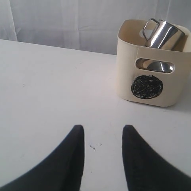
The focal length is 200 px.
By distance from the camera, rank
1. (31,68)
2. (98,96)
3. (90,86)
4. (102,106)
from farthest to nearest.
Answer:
(31,68), (90,86), (98,96), (102,106)

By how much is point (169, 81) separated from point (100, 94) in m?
0.166

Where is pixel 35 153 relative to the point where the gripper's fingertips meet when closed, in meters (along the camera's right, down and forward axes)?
(-0.103, 0.067, 0.207)

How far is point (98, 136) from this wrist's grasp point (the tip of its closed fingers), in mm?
253

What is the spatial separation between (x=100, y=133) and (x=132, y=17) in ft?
1.584

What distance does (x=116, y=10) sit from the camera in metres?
0.681

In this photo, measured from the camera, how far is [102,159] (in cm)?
32.6

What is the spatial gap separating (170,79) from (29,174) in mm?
388

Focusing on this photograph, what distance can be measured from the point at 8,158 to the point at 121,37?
351 millimetres

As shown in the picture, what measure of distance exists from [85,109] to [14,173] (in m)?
0.186

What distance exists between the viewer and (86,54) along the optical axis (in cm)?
71.5

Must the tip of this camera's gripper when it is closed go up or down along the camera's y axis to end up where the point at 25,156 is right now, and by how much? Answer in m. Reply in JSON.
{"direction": "down", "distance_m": 0.071}

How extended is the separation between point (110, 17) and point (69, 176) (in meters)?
0.700

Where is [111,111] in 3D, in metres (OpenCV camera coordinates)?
(0.036, 0.036, 0.435)

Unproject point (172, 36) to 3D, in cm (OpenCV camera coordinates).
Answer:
(20.0, -15.3, 50.2)

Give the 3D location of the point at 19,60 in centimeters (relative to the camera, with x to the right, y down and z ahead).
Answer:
(-24.0, -11.2, 62.7)

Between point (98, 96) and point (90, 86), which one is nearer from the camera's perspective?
point (98, 96)

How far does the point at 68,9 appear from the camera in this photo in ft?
2.332

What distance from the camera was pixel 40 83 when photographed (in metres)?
0.515

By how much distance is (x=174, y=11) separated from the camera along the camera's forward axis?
648 mm

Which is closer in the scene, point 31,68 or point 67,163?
point 67,163

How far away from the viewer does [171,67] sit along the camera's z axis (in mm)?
406

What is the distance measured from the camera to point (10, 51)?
0.685 metres

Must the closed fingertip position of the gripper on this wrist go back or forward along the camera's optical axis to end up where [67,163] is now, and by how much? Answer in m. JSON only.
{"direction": "back", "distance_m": 0.043}

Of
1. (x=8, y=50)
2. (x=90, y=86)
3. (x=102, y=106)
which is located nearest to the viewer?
(x=102, y=106)

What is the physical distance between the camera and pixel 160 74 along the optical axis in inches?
15.93

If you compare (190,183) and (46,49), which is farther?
(46,49)
